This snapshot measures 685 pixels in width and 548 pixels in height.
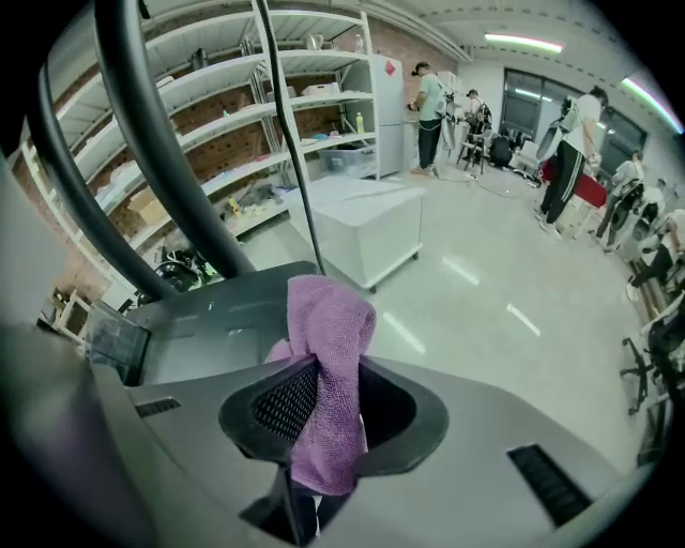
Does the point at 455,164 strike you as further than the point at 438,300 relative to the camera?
Yes

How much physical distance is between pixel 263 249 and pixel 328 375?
1.416m

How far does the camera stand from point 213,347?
5.52 inches

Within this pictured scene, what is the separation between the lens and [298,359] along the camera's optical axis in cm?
9.1

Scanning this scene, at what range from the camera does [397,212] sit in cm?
69.2

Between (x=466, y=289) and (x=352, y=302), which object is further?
(x=466, y=289)

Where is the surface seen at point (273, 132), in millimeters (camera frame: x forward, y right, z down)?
(1357, -715, -1592)

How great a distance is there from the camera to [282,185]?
1786mm

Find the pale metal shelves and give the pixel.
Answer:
[268, 112]

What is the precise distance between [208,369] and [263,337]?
0.083m

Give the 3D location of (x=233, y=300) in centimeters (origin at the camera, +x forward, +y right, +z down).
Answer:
(17.7, -12.7, 2.8)

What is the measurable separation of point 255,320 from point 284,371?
10.2cm

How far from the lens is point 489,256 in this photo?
0.911m

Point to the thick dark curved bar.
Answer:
(150,128)

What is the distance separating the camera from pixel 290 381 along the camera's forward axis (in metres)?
0.068

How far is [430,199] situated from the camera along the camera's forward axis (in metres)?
1.494

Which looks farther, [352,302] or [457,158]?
[457,158]

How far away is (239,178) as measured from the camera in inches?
41.41

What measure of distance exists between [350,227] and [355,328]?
0.570 metres
